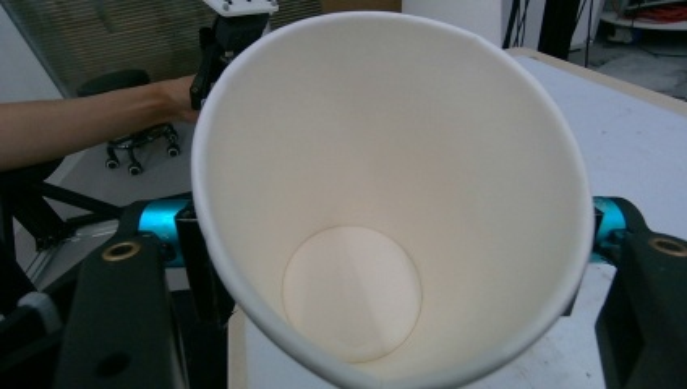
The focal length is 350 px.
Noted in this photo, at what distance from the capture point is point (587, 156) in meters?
0.36

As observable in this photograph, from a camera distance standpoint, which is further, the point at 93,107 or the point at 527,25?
the point at 527,25

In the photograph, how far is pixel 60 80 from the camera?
7.425ft

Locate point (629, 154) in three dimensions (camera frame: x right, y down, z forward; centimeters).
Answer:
(28.9, -4.0, 35.3)

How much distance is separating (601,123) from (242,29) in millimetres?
412

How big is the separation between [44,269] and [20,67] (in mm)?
1476

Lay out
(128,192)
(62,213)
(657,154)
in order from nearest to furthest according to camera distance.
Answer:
1. (657,154)
2. (62,213)
3. (128,192)

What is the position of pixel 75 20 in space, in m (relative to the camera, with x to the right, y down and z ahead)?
(-1.622, -1.052, 2.118)

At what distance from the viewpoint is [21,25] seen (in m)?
2.05

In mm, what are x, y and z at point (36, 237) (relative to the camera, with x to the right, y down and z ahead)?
(-1243, 176, 1417)

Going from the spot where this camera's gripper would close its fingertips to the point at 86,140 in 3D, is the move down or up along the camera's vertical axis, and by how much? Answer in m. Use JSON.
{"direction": "up", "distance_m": 0.068}

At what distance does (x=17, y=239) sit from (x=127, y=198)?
0.47 m

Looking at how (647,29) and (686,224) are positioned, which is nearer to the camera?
(686,224)

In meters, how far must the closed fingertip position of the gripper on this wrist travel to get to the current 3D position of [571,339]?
0.19

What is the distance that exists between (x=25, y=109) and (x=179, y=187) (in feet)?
5.32

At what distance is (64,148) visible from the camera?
395 millimetres

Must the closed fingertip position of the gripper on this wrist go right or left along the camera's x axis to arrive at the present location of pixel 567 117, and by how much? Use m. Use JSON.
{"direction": "right", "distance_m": 0.266}

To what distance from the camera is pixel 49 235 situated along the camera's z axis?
1424mm

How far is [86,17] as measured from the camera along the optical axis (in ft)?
6.98

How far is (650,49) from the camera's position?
7.691 ft

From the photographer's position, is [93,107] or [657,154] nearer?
[657,154]

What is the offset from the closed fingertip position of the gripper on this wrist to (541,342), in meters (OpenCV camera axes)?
(0.116, 0.087, 0.108)

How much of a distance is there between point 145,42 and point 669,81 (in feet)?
10.46

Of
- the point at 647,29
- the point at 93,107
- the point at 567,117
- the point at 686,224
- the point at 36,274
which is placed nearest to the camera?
the point at 686,224

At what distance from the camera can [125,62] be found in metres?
2.34

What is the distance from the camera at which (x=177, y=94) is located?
1.314 feet

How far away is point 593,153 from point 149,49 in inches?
104.95
